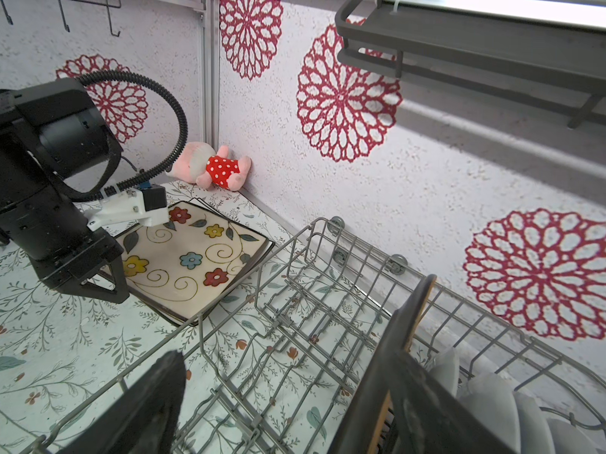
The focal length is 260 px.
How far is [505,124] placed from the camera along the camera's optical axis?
12.68 inches

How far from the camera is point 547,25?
0.833ft

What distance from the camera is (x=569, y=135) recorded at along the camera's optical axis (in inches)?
11.55

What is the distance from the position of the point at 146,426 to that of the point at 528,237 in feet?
1.427

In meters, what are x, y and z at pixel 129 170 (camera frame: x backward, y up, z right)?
(-0.613, 0.134, -0.438)

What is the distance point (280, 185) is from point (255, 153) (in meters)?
0.106

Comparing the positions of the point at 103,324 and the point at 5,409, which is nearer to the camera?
the point at 5,409

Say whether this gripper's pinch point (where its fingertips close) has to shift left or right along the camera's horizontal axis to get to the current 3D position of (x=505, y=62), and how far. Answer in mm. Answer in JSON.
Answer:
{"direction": "right", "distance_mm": 164}

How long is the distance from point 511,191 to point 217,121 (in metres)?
0.660

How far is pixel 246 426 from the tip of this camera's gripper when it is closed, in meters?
0.251

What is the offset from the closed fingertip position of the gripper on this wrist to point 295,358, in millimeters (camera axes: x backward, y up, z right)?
(-269, -126, -5)

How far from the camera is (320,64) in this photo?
0.448 metres

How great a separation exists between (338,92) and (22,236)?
0.451m

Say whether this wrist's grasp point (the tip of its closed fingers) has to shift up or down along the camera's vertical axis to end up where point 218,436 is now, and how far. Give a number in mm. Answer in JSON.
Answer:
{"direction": "down", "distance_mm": 168}

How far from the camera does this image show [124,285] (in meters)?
0.305

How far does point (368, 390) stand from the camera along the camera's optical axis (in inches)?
5.92

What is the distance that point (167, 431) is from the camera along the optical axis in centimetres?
8.1

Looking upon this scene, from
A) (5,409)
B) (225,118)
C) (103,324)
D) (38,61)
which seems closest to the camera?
(5,409)

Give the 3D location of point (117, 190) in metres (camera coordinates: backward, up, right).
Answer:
(-0.285, 0.040, -0.218)

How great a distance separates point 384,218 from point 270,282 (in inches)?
9.14

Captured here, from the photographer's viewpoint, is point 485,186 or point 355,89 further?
point 355,89

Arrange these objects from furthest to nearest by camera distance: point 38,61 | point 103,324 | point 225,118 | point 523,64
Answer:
point 225,118, point 38,61, point 103,324, point 523,64

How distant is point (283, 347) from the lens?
1.204 ft

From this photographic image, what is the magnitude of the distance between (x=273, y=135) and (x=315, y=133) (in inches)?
4.66

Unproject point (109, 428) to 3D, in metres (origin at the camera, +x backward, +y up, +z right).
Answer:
(-0.059, -0.045, -0.046)

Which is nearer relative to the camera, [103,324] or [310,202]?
[103,324]

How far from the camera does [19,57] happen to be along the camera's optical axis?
39.6cm
